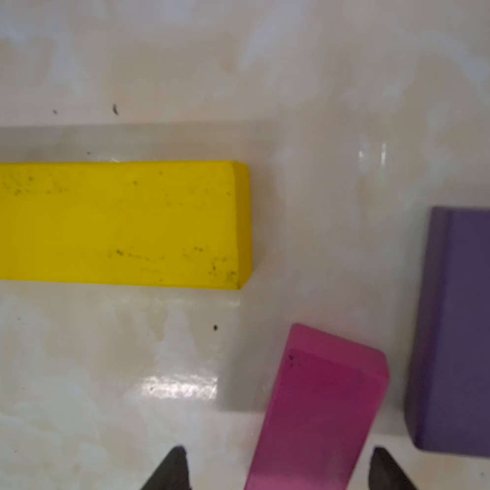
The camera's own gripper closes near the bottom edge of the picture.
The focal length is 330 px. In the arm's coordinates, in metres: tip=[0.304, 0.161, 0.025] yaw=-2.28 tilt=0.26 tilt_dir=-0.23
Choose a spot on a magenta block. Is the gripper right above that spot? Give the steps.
Magenta block: at (313, 430)
Going straight down, the gripper lands at: (288, 472)
Error right in the image ≈ 0.007 m
Error up in the image ≈ 0.014 m
Image right, in the arm's axes = (cos(yaw), sin(yaw)) = (cos(-2.28), sin(-2.28)) = (-0.651, -0.759)
Image up, in the arm's axes = (-sin(yaw), cos(yaw)) = (0.759, -0.651)
Move = error right · image right + error up · image up = 0.007 · (-0.651, -0.759) + 0.014 · (0.759, -0.651) = (0.006, -0.014) m
Target = tip + move = (0.304, 0.161) + (0.006, -0.014) = (0.310, 0.147) m
Length of the move = √(0.006² + (-0.014)²) = 0.015 m
Lined up (within 0.02 m)? 0.015 < 0.02, so yes
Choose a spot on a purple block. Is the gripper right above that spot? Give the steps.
Purple block: at (487, 327)
Going straight down, the gripper lands at: (288, 472)
Error right in the image ≈ 0.049 m
Error up in the image ≈ 0.043 m
Image right, in the arm's axes = (cos(yaw), sin(yaw)) = (cos(-2.28), sin(-2.28)) = (-0.651, -0.759)
Image up, in the arm's axes = (-sin(yaw), cos(yaw)) = (0.759, -0.651)
Move = error right · image right + error up · image up = 0.049 · (-0.651, -0.759) + 0.043 · (0.759, -0.651) = (0.001, -0.065) m
Target = tip + move = (0.304, 0.161) + (0.001, -0.065) = (0.305, 0.096) m
Length of the move = √(0.001² + (-0.065)²) = 0.065 m
Lined up (within 0.02 m)? 0.065 ≥ 0.02, so no
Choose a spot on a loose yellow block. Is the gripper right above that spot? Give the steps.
Loose yellow block: at (84, 225)
Going straight down, the gripper lands at: (288, 472)
Error right in the image ≈ -0.057 m
Error up in the image ≈ 0.065 m
Image right, in the arm's axes = (cos(yaw), sin(yaw)) = (cos(-2.28), sin(-2.28)) = (-0.651, -0.759)
Image up, in the arm's axes = (-sin(yaw), cos(yaw)) = (0.759, -0.651)
Move = error right · image right + error up · image up = -0.057 · (-0.651, -0.759) + 0.065 · (0.759, -0.651) = (0.086, 0.001) m
Target = tip + move = (0.304, 0.161) + (0.086, 0.001) = (0.390, 0.162) m
Length of the move = √(0.086² + 0.001²) = 0.086 m
Lined up (within 0.02 m)? 0.086 ≥ 0.02, so no
